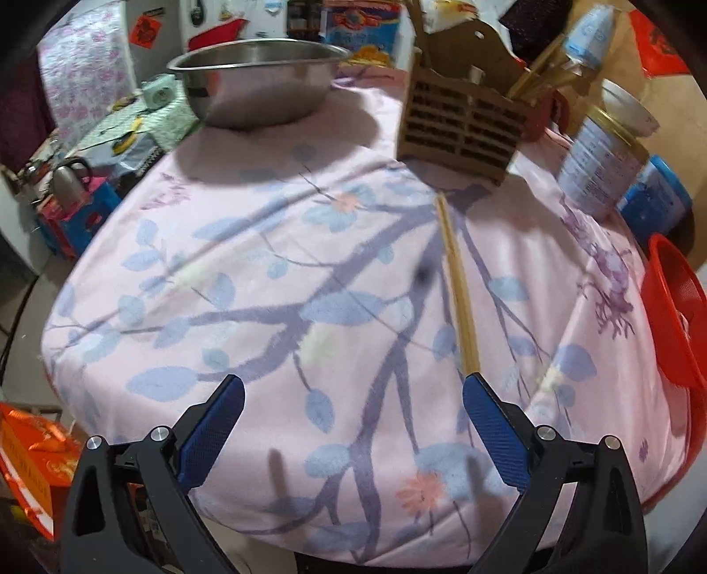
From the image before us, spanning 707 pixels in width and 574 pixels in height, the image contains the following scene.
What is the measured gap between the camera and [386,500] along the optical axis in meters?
0.118

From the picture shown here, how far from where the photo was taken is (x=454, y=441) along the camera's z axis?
0.143m

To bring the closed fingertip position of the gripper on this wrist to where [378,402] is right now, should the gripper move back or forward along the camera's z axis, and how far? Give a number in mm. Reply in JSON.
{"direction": "forward", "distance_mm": 23}

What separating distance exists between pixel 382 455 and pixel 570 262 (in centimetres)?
28.8

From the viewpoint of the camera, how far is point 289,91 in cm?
25.6

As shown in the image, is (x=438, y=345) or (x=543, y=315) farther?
(x=543, y=315)

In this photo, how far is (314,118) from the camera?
0.333 meters

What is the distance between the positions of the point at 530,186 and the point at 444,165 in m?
0.148

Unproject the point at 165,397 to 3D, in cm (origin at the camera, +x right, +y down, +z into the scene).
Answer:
(-11.9, 6.1, 13.3)

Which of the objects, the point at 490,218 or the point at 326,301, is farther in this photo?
the point at 490,218

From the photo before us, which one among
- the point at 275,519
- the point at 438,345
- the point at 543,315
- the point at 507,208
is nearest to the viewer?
the point at 275,519

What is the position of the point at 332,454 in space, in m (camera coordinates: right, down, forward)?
(-0.012, 0.085, 0.133)

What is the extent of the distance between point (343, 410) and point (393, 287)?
0.309 feet

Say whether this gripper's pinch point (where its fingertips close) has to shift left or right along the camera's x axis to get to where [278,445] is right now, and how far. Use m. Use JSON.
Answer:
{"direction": "left", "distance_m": 0.042}

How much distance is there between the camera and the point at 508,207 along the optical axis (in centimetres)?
27.0

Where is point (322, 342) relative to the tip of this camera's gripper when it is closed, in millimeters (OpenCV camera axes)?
(-20, -8, 40)

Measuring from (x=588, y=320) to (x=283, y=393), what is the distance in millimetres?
287

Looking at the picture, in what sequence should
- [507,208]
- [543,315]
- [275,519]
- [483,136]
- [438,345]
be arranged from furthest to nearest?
[507,208], [483,136], [543,315], [438,345], [275,519]

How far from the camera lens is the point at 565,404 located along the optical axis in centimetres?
15.6

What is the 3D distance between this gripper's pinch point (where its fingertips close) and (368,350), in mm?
41

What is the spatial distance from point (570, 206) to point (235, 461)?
1.649 feet

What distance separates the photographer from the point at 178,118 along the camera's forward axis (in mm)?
1050

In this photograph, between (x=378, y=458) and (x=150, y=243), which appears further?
(x=150, y=243)

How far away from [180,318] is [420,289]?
177 mm

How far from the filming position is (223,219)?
0.216 metres

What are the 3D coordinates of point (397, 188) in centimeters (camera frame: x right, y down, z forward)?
(4.4, -11.3, 25.8)

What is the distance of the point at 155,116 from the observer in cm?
92.6
